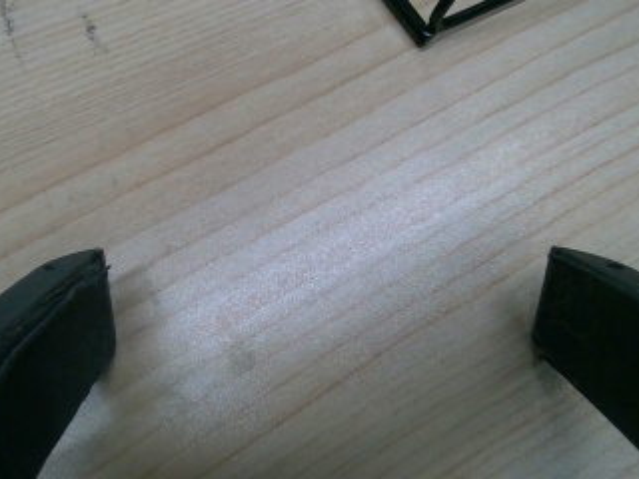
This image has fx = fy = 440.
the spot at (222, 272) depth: 10.1 cm
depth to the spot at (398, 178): 11.2 cm
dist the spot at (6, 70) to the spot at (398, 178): 11.2 cm
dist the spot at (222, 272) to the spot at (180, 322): 1.5 cm
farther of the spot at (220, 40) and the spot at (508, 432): the spot at (220, 40)
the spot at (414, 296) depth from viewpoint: 10.3 cm
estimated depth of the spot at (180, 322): 9.7 cm
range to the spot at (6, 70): 11.3 cm
